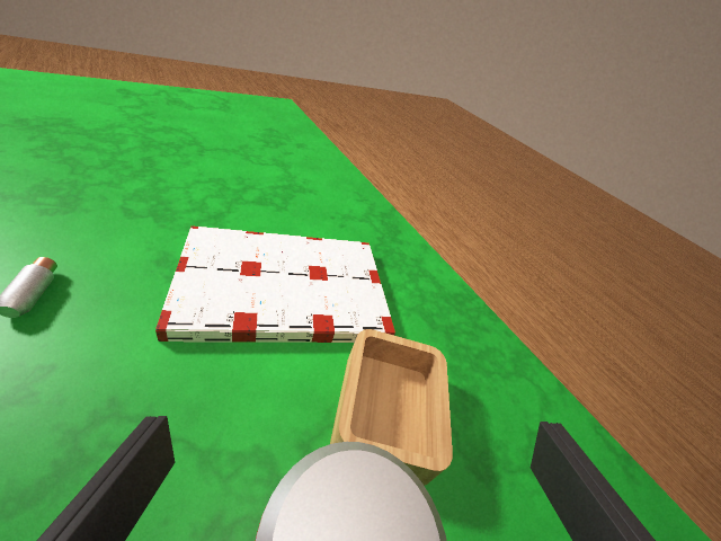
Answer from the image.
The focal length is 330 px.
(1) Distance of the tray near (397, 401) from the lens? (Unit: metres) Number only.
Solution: 0.262
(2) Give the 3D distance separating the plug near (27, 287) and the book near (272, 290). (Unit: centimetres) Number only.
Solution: 17.4
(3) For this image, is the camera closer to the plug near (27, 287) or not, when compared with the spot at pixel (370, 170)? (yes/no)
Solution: Yes.
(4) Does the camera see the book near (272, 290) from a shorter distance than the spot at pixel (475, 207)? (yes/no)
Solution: Yes.
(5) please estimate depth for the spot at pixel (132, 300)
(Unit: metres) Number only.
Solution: 0.274
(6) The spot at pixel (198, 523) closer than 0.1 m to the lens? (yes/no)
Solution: No.
